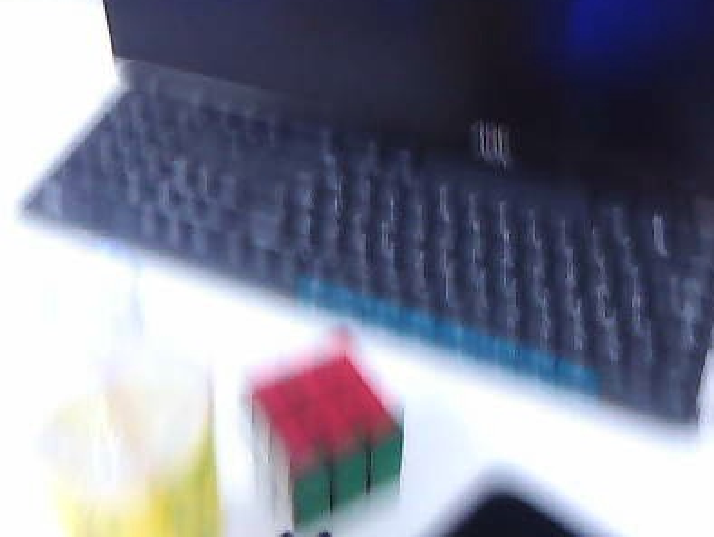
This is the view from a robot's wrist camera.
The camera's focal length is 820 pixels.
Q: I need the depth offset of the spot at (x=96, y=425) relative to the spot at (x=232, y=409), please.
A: That's about -166 mm.
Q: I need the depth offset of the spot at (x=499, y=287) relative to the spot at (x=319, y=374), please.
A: That's about 99 mm.
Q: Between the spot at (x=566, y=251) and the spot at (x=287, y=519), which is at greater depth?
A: I'd go with the spot at (x=566, y=251).
